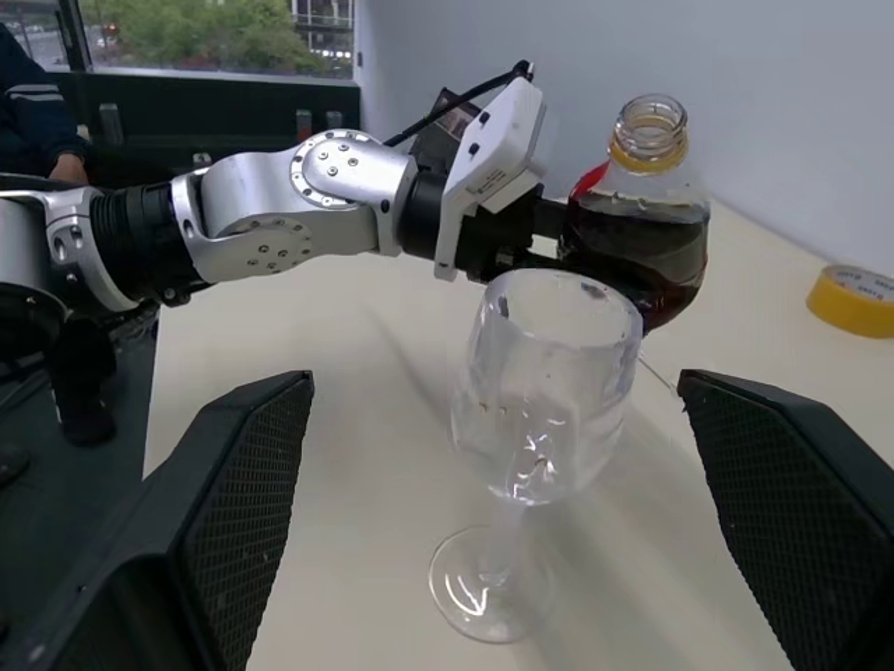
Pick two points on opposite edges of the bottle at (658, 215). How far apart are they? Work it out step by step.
Actual size: about 6.4 cm
Endpoints: (588, 172), (705, 244)
Size in the image = sqrt((705 - 588)^2 + (244 - 172)^2) = 137 px
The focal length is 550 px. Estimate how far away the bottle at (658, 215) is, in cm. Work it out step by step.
Distance from the camera = focal length * actual size / size in the image = 550 * 6.4 / 137 = 25.7 cm
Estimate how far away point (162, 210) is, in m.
0.292
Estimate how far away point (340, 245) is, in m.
0.311
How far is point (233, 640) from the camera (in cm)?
6.7
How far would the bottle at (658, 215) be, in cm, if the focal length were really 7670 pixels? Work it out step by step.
Distance from the camera = focal length * actual size / size in the image = 7670 * 6.4 / 137 = 358.3 cm
